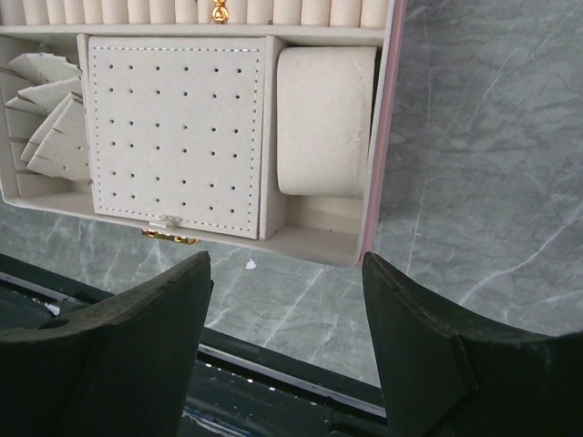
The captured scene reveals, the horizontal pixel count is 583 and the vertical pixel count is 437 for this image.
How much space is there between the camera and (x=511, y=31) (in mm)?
196

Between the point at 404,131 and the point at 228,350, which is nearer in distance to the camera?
the point at 404,131

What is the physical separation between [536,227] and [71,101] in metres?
0.288

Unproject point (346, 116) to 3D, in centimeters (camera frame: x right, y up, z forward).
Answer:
(2.2, 4.5, 16.0)

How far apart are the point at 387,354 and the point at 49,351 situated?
84 mm

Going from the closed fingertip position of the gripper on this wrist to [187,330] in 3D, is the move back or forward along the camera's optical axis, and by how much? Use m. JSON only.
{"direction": "back", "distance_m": 0.033}

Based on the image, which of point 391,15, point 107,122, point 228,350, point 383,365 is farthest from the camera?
point 228,350

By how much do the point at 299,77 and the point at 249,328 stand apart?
0.702 ft

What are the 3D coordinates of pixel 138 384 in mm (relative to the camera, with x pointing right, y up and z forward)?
(-37, -39, 82)

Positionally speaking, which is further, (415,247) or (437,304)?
(415,247)

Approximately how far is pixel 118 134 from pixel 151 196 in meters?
0.038

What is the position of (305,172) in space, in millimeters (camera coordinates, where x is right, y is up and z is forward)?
(4, 21, 172)

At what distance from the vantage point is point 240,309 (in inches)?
11.76

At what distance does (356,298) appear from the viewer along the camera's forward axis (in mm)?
265

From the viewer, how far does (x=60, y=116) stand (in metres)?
0.212

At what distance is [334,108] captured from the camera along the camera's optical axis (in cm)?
16.0

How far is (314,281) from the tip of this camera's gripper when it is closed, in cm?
12.7

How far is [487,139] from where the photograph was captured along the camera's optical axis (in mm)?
213

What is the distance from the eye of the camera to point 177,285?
107mm

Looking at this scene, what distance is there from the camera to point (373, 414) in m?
0.290

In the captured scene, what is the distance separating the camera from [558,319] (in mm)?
229

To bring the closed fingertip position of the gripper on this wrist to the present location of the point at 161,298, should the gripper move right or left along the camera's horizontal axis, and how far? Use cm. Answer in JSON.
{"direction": "left", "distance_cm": 3.1}

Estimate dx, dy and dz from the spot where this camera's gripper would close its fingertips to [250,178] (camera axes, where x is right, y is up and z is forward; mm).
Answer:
(-19, 37, 29)

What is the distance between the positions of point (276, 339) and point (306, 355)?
0.028 meters

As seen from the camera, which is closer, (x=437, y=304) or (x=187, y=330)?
(x=437, y=304)

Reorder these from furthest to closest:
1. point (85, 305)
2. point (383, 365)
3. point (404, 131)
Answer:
point (85, 305)
point (404, 131)
point (383, 365)

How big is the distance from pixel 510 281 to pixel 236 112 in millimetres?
201
